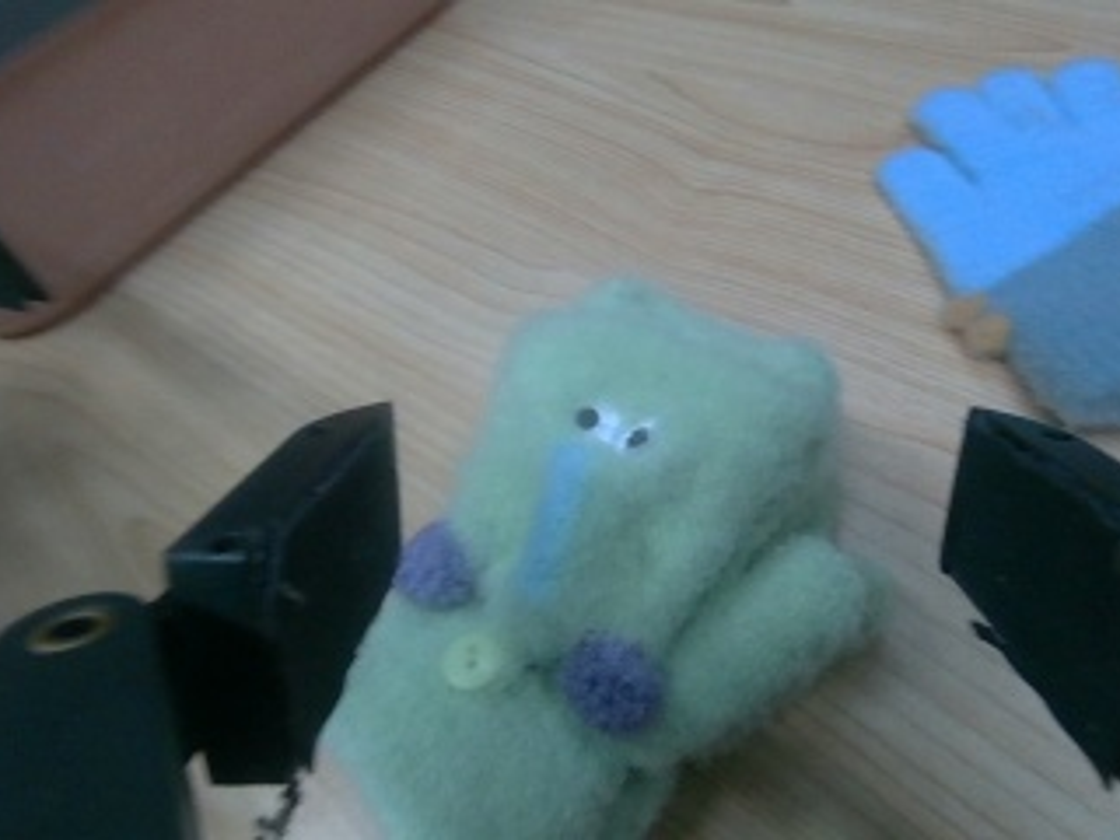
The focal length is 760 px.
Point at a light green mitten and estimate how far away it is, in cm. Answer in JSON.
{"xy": [631, 596], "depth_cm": 12.9}
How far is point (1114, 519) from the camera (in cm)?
6.9
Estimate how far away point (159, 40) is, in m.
0.245
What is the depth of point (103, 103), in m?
0.241
